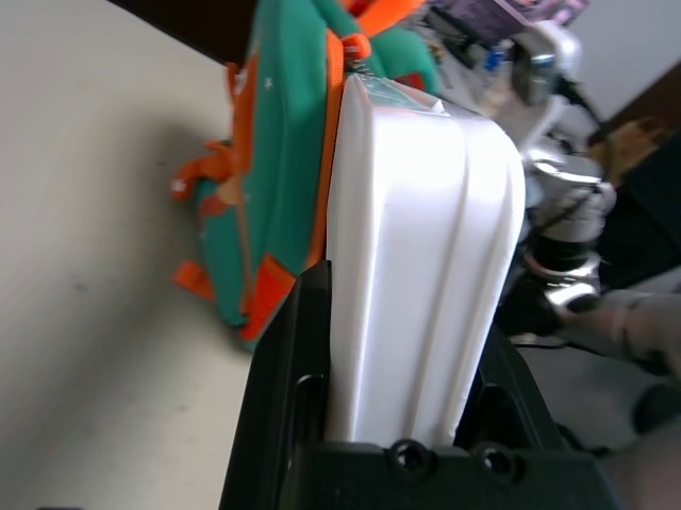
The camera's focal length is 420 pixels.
Q: Say the depth of the case at x=420, y=244. In centimeters, please.
A: 7.2 cm
Q: Tell me the distance from the camera to the point at x=509, y=371. In centimeters, please.
A: 8.7 cm
Q: Report the depth value at the point at x=517, y=385. In centimeters, please.
A: 8.3 cm
Q: Along the viewing direction, how far away is the point at x=385, y=221 in centimeters?
A: 7.0 cm
